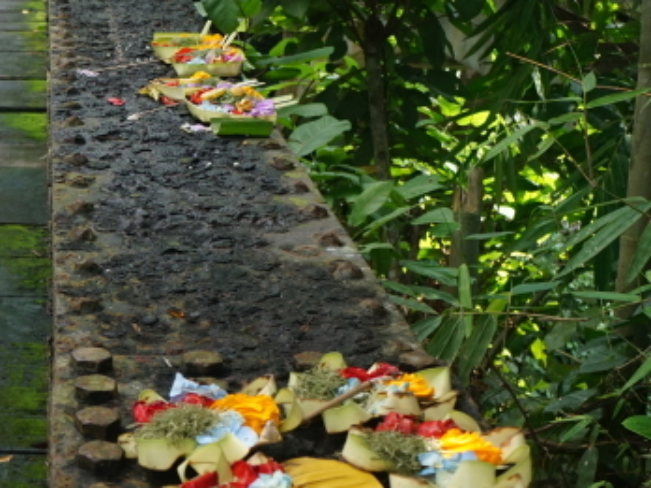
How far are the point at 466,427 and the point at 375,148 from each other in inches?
89.8

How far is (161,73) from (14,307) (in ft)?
1.86

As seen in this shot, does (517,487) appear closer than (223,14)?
Yes

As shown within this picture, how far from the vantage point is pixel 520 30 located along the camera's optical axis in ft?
9.07

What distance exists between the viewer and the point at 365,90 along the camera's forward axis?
368 centimetres

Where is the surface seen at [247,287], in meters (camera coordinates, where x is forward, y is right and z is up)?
(1.67, -0.09, -0.05)

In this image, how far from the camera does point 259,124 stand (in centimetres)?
236

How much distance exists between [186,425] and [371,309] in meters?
0.41

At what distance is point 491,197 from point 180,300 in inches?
70.8

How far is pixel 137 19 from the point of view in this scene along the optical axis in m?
3.48

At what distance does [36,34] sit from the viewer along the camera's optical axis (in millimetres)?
5343

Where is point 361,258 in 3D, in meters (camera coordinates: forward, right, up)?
(1.74, 0.04, -0.02)

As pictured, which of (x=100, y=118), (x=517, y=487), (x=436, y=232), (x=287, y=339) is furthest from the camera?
(x=436, y=232)

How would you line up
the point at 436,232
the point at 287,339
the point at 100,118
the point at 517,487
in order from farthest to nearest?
the point at 436,232, the point at 100,118, the point at 287,339, the point at 517,487

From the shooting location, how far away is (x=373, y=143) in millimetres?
3684

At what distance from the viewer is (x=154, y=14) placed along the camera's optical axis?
3553mm

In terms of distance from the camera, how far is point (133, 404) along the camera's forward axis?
1.33m

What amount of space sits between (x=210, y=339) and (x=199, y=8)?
243 centimetres

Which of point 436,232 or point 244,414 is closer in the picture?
point 244,414

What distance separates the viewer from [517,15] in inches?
108

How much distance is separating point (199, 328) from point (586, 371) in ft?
1.87

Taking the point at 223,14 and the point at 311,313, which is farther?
the point at 223,14

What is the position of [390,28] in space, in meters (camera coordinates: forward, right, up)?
(3.44, 0.15, 0.50)
